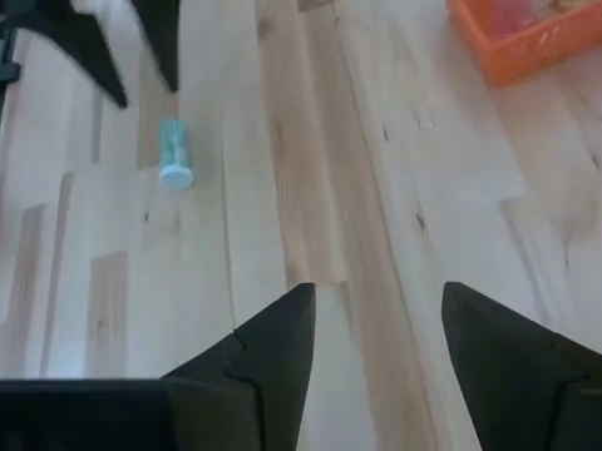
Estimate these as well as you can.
Query: i need the depth for the spot at x=331, y=247
Result: roughly 292 mm
Query: I'd like to know how much farther the spot at x=428, y=104 is than the spot at x=424, y=269 from where the camera is.
Result: roughly 40 mm
Query: What is the depth value of the spot at x=132, y=196?
Result: roughly 380 mm
